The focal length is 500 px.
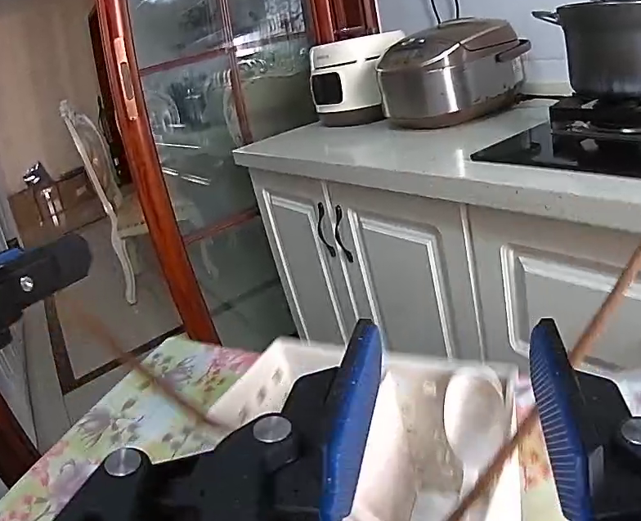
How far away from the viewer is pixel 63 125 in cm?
517.8

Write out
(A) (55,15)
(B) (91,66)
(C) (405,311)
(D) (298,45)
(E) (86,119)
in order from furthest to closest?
(B) (91,66) → (A) (55,15) → (E) (86,119) → (D) (298,45) → (C) (405,311)

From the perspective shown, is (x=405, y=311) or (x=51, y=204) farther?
(x=51, y=204)

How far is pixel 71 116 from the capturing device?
2374 mm

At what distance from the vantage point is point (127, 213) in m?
2.610

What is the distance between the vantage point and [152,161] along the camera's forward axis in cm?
132.9

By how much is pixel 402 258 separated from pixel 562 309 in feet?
1.128

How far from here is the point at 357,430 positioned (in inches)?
3.80

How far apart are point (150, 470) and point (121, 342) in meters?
2.455

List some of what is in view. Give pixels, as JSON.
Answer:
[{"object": "chopsticks", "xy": [604, 316]}]

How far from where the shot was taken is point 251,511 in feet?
0.229

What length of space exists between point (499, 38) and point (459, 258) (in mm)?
531

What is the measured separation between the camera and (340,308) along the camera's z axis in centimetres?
124.7

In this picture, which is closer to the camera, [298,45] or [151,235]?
[151,235]

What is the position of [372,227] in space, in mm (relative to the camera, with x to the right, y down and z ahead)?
(101, -64, 980)

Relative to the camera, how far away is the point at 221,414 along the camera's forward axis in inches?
10.43

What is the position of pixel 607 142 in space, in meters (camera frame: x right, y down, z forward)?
(0.434, -0.180, 0.669)

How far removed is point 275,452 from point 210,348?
22.02 inches
